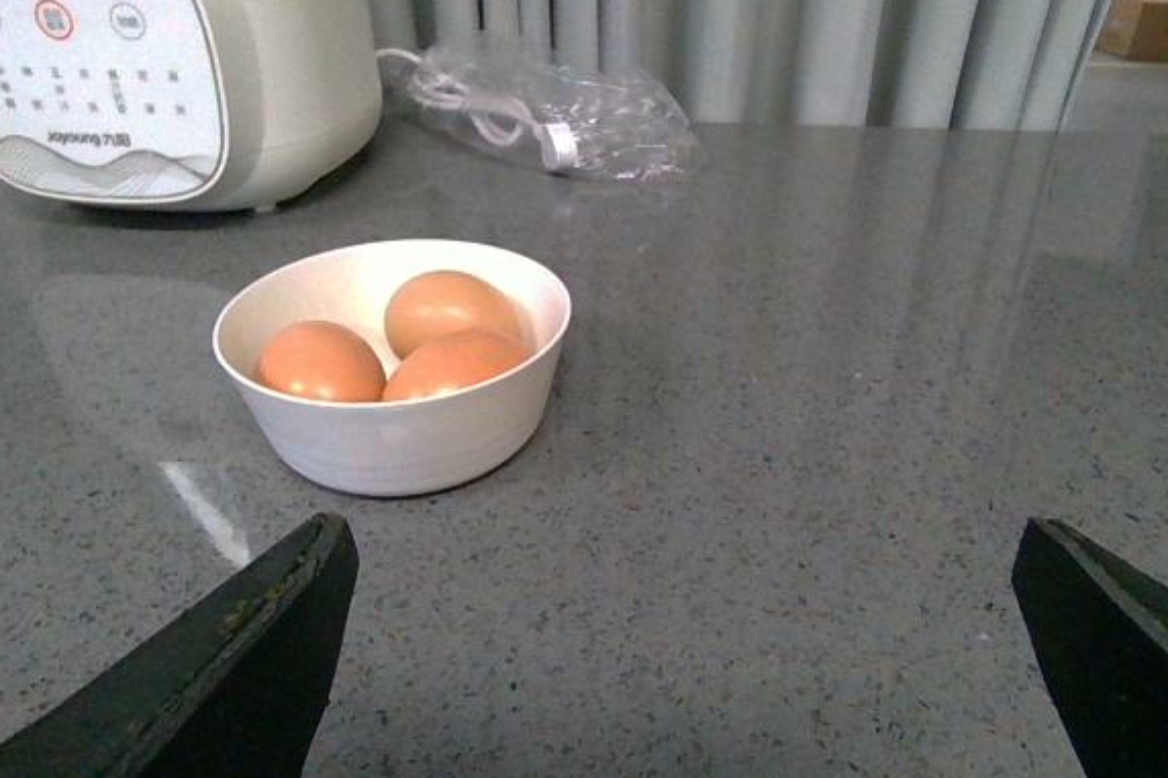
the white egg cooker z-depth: 38.9 centimetres
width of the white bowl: 10.2 centimetres
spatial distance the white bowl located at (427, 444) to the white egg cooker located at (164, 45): 27.9 centimetres
